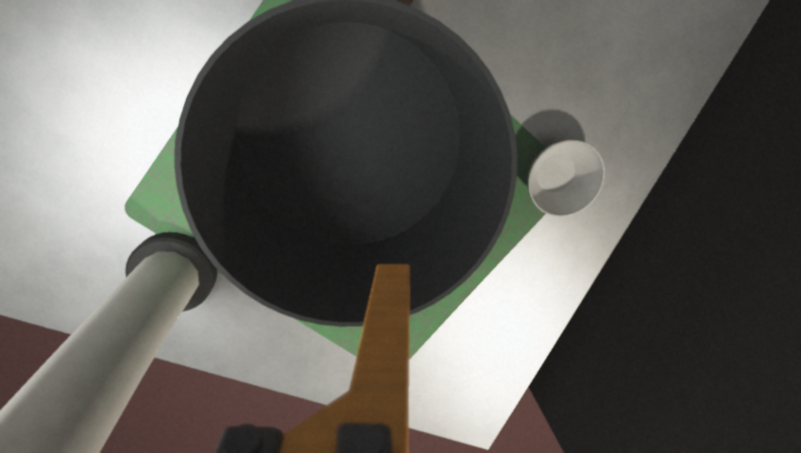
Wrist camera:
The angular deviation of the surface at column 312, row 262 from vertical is 2 degrees.
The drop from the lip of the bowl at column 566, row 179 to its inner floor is 1.1 inches.
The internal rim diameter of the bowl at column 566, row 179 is 3.2 inches.
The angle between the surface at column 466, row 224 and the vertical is 1 degree.
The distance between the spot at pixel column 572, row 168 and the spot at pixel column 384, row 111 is 8.7 inches.
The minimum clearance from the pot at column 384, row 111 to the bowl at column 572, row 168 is 2.7 inches.
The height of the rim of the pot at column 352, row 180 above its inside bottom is 6.1 inches.
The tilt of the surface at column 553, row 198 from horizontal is 43 degrees.
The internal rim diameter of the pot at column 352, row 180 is 9.4 inches.
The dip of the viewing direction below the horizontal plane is 69 degrees.
